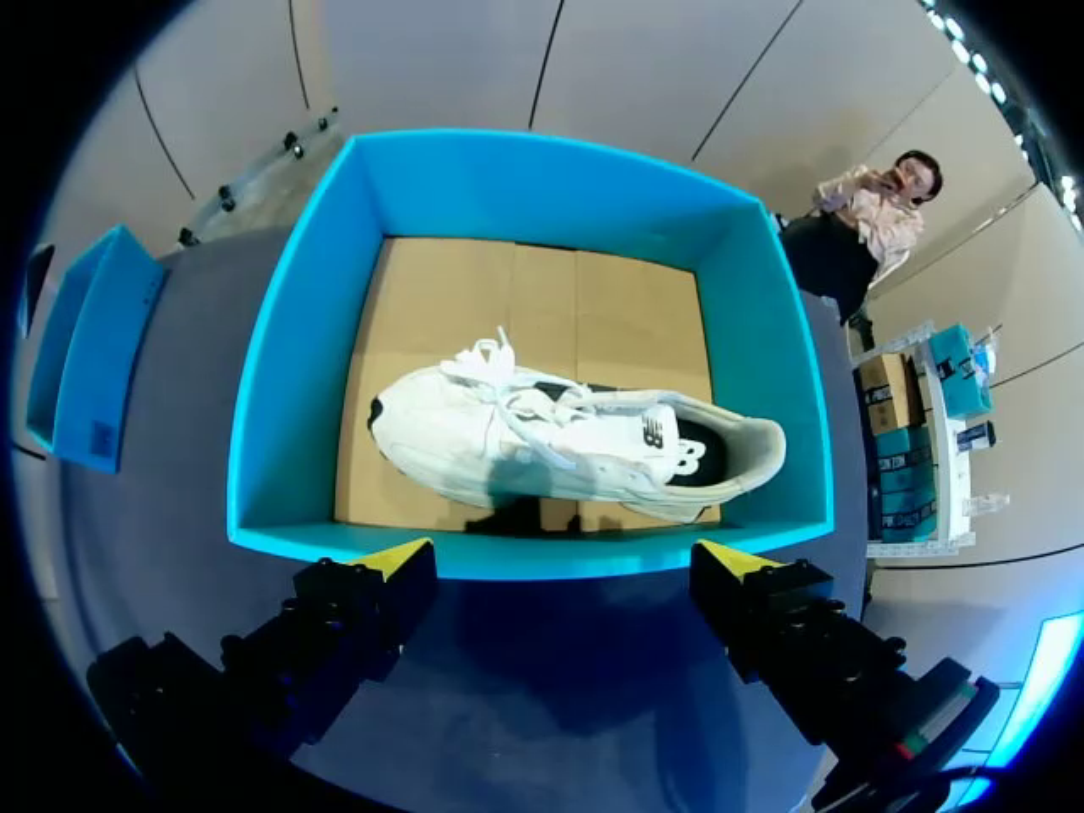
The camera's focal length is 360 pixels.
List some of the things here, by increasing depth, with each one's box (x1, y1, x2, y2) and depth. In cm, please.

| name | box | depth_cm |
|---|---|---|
| white sneaker | [369, 329, 786, 522] | 22.0 |
| blue bin | [225, 130, 833, 579] | 26.9 |
| brown cardboard box | [335, 239, 711, 530] | 33.8 |

